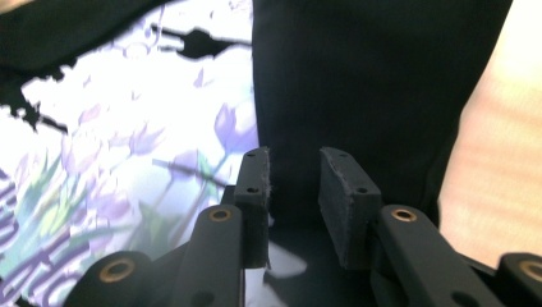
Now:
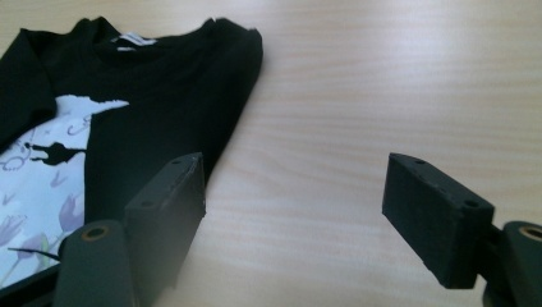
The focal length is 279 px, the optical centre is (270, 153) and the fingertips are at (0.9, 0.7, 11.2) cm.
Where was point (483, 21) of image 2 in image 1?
out of view
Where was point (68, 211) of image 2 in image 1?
[226, 125]
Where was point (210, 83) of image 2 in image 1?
out of view
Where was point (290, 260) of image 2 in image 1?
out of view
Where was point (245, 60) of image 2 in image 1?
out of view
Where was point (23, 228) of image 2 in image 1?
[168, 137]
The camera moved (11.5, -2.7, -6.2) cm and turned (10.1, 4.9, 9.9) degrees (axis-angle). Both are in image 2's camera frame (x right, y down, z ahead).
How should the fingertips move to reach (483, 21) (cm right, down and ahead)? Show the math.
In image 1: out of view, so can't triangulate
Depth by eye ≈ 23.2 cm
Right of the camera ≈ 17.9 cm
Down from the camera ≈ -11.1 cm
From the fingertips = (right, down, depth) - fingertips = (17.9, -11.1, 23.2) - (0.9, 0.7, 11.2) = (17.0, -11.8, 12.0) cm
Is that point where the fingertips would close? no
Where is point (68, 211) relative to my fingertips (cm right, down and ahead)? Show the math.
In image 1: (226, 125)
Lens distortion: small
Corrected for the turn = (226, 125) rotated by (-10.1, -4.9, -9.9) degrees = (201, 184)
Shift in x = 201 - 68 = 133 px
Pixels from centre = 201 - 270 = -69 px
Depth = (focal length * move right - pixels from centre * move ahead) / shift = (279 * 11.5 - (-69) * (-6.2)) / 133 = (3208.5 - 427.8) / 133 = 2780.7 / 133 = 20.9 cm
Right of the camera ≈ -15.3 cm
Down from the camera ≈ 4.4 cm
From the fingertips = (right, down, depth) - fingertips = (-15.3, 4.4, 20.9) - (0.9, 0.7, 11.2) = (-16.2, 3.7, 9.7) cm
Is that point where the fingertips would close? no
